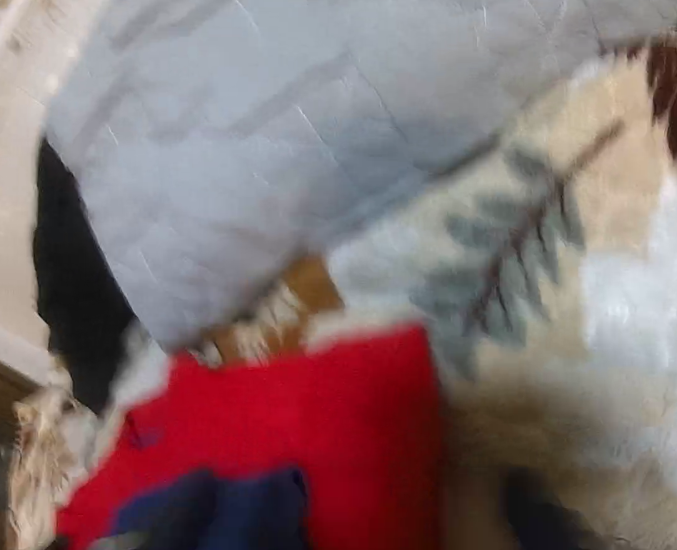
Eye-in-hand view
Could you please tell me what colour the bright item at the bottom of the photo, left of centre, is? It is bright red.
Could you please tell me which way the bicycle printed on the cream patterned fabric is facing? The design on the cream patterned fabric is actually a leafy sprig, not a bicycle.
Determine whether the spot at (286, 105) is positioned farther from the camera than the point at (164, 54). True or false? false
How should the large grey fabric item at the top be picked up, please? Pinch an edge and lift gently.
